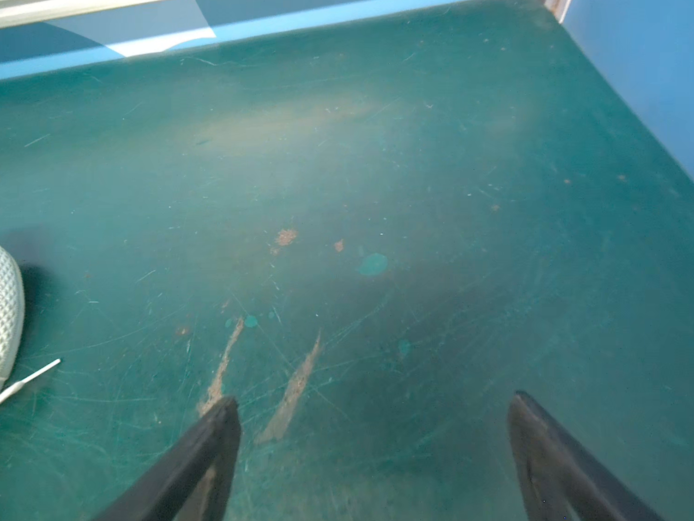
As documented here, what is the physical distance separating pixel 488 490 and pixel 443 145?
0.212m

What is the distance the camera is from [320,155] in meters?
0.262

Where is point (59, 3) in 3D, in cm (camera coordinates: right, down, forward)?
(-28.2, -23.6, 30.5)

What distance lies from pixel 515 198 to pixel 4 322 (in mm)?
345

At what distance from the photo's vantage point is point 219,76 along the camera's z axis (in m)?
0.334

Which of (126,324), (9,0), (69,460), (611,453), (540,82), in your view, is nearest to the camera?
(611,453)

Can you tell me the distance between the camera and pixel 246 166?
0.267 metres

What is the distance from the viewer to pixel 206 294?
0.219 meters

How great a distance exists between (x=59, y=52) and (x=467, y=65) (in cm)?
47.0

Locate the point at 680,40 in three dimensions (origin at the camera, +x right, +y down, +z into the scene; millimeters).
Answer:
(255, -156, 210)

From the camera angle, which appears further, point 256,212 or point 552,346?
point 256,212

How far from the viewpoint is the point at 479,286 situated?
194 millimetres

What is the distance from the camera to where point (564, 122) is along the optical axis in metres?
0.242

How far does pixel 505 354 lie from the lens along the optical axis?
176 millimetres

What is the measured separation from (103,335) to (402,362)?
0.628ft

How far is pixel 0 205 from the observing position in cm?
28.6

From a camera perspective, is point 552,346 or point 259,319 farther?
point 259,319

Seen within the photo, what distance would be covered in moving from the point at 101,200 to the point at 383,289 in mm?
247

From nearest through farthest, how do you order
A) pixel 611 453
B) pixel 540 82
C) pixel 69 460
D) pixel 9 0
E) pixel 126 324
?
1. pixel 611 453
2. pixel 69 460
3. pixel 126 324
4. pixel 540 82
5. pixel 9 0

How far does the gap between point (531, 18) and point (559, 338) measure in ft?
1.073

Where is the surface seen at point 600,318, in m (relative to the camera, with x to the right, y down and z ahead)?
(0.147, 0.031, 0.176)

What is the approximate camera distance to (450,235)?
21.2cm

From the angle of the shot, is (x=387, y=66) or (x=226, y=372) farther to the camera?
(x=387, y=66)
